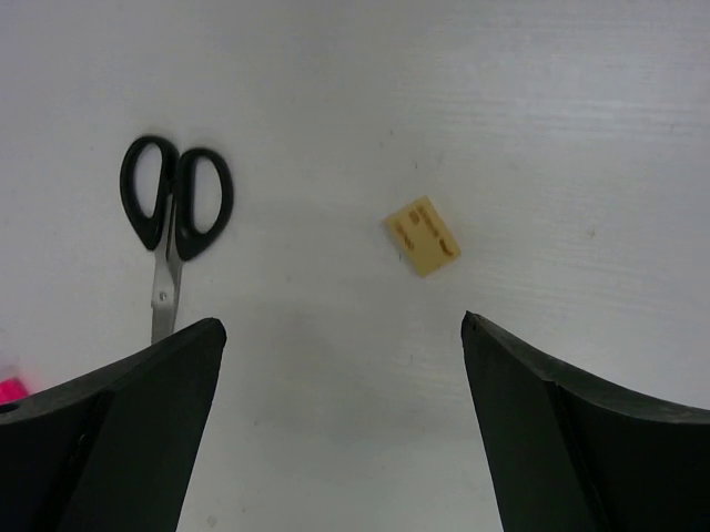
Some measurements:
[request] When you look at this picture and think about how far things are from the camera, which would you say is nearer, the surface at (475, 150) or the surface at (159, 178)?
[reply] the surface at (475, 150)
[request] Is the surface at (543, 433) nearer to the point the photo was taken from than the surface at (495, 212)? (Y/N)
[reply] Y
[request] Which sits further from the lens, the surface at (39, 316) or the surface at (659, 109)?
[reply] the surface at (39, 316)
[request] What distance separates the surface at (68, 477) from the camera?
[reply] 2.8 inches
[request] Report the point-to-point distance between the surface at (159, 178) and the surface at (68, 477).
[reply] 7.6 inches
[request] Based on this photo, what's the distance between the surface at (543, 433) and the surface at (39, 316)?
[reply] 12.0 inches
